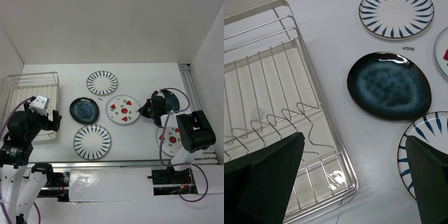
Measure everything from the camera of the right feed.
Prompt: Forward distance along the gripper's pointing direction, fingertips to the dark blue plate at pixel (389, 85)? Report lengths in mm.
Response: 249

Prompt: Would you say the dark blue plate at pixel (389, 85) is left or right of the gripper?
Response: right

